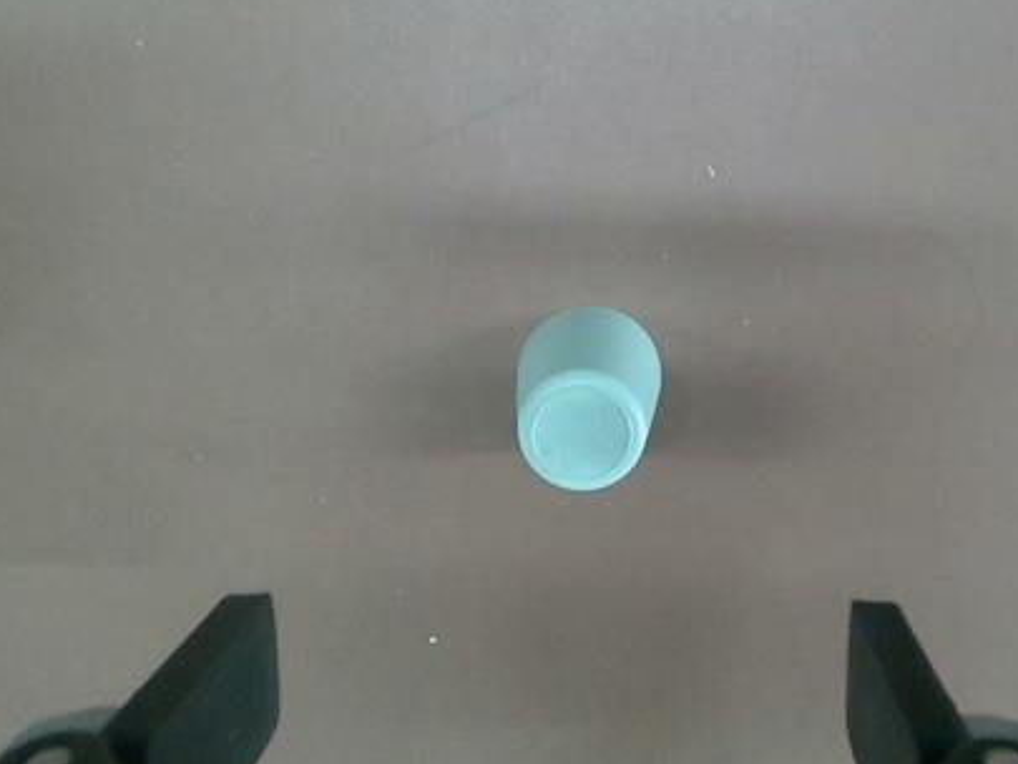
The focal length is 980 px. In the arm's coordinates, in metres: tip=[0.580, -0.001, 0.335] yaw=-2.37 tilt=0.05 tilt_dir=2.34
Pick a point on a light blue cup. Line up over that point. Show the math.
Light blue cup: pixel (589, 365)
Spot straight below the gripper: (609, 280)
Offset right in the image: about -0.008 m
Offset up in the image: about -0.026 m
Image right, in the arm's axes = (cos(yaw), sin(yaw)) = (cos(-2.37), sin(-2.37)) = (-0.717, -0.697)
Image up, in the arm's axes = (-sin(yaw), cos(yaw)) = (0.697, -0.717)
Move = offset right * image right + offset up * image up = -0.008 * (-0.717, -0.697) + (-0.026) * (0.697, -0.717) = (-0.012, 0.024) m
Target = tip + move = (0.580, -0.001) + (-0.012, 0.024) = (0.568, 0.023) m
Length of the move = sqrt((-0.012)^2 + 0.024^2) = 0.027 m
Lined up already (within 0.02 m)? 0.027 >= 0.02, so no
